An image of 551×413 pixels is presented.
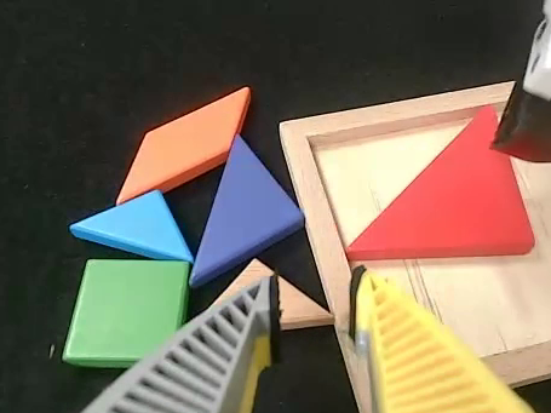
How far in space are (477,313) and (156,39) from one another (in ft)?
0.58

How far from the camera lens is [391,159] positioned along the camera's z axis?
21.7 cm

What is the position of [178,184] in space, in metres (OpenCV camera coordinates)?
(-0.037, -0.008, 0.210)

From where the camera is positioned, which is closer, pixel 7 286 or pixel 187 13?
pixel 7 286

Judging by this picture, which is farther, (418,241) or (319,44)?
(319,44)

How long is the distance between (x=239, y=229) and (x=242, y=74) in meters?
0.08

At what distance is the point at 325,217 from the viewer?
0.658ft

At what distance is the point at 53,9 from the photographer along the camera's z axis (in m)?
0.26

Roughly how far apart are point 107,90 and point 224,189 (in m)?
0.07

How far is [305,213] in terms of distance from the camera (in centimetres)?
20.1

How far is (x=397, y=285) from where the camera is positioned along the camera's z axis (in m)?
0.19

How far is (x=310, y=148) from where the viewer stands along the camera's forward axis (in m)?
0.22

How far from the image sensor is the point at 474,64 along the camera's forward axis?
242 millimetres

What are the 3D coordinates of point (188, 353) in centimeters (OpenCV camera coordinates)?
(-1.6, 2.7, 10.4)

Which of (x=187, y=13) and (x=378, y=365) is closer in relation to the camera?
(x=378, y=365)

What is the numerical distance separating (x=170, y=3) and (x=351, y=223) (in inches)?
5.57

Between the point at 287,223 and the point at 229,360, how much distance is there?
0.10m

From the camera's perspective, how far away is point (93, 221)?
19.5cm

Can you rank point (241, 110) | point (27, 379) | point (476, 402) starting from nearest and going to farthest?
point (476, 402) < point (27, 379) < point (241, 110)

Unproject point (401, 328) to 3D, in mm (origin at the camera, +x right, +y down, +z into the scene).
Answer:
(26, 25, 113)

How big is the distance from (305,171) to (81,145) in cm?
8.8

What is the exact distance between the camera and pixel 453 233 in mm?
193

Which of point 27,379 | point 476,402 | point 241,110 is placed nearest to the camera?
point 476,402
